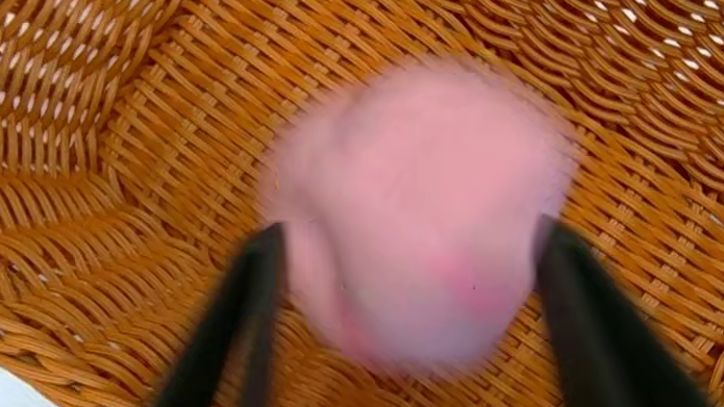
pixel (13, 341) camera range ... 6.6 in
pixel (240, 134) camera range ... 11.0 in
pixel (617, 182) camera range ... 10.5 in
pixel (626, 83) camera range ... 10.0 in
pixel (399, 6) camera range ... 11.1 in
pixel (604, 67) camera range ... 10.0 in
